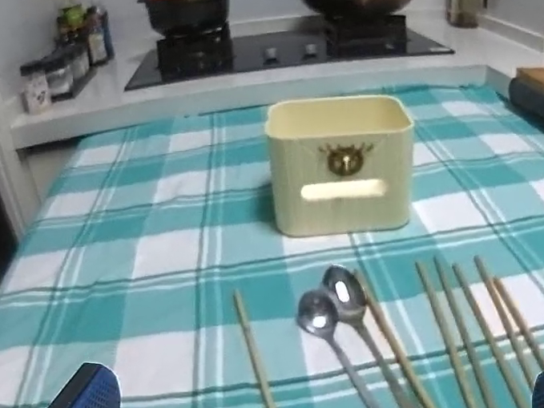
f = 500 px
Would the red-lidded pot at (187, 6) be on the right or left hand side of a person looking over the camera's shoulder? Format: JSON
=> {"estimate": "left"}
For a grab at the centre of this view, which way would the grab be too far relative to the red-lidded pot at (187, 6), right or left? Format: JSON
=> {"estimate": "right"}
